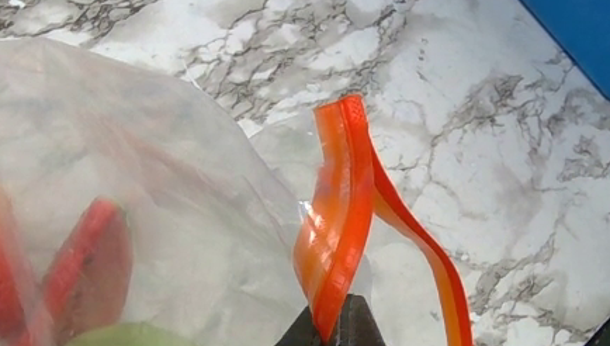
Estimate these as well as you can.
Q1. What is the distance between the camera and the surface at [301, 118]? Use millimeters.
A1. It's 432mm away.

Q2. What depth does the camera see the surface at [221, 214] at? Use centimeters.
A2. Somewhere near 38.0cm.

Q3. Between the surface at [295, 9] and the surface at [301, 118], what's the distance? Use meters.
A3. Estimated: 0.094m.

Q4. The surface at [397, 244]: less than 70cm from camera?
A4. yep

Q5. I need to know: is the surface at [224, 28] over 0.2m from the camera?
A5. yep

